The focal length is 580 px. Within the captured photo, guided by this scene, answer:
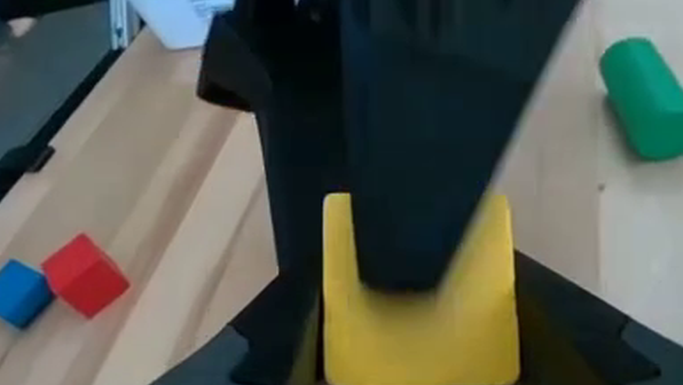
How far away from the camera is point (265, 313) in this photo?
0.258 ft

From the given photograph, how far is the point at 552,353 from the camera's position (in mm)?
76

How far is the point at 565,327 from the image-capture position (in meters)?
0.07

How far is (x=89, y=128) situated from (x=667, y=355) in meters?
0.48

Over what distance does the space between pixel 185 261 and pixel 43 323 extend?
89 millimetres

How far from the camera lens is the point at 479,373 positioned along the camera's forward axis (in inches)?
3.40

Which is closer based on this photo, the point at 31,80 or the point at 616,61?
the point at 616,61

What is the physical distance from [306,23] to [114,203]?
0.29m

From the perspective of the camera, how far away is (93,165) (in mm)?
433

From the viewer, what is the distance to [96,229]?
378 mm

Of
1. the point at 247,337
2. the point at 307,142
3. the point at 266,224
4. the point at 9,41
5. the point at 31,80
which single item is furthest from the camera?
the point at 9,41

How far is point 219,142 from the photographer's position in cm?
40.4

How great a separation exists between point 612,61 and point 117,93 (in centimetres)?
39.8

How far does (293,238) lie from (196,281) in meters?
0.21

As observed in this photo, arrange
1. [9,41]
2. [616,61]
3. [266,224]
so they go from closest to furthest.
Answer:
[616,61] < [266,224] < [9,41]

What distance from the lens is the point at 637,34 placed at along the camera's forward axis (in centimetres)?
34.7

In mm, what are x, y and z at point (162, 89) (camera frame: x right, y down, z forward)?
(-151, -87, 485)

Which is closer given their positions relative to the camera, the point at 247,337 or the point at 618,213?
the point at 247,337

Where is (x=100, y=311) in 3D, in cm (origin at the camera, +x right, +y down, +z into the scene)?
(-13.5, 6.7, 32.5)

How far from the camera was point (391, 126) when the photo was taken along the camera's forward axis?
0.08 metres

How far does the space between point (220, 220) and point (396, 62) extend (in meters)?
0.28

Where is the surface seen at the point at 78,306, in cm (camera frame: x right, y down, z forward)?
(-14.3, 6.2, 31.6)

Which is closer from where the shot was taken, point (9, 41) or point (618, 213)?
point (618, 213)
